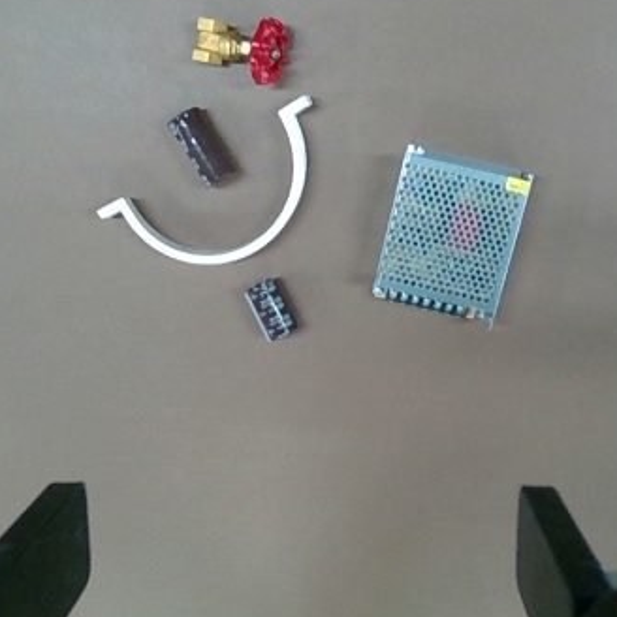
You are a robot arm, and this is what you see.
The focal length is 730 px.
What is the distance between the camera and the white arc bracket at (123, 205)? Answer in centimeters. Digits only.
59.8
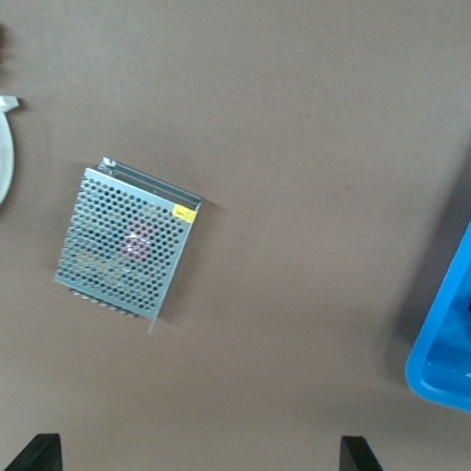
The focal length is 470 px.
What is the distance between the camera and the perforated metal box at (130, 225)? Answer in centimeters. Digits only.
40.4
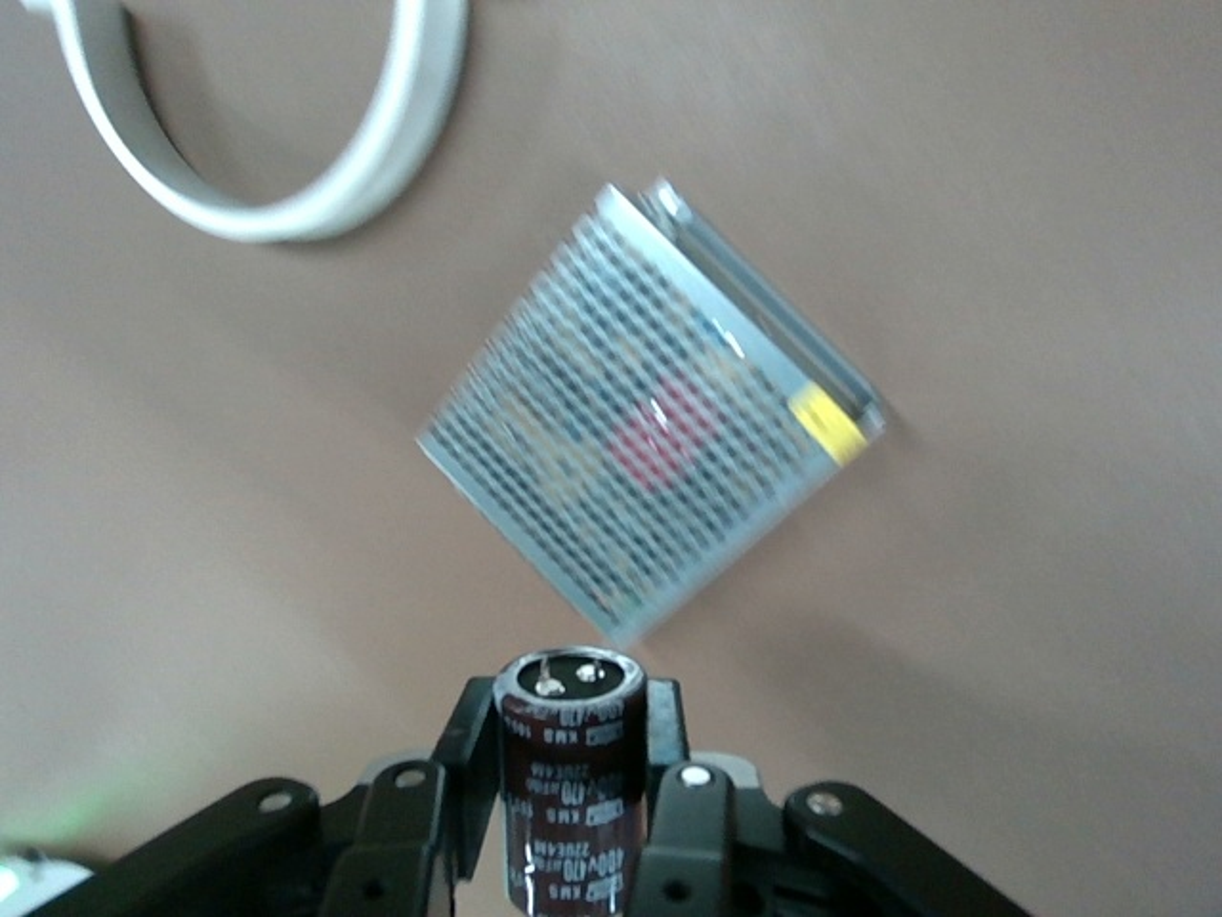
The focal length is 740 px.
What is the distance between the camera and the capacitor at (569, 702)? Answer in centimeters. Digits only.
13.4
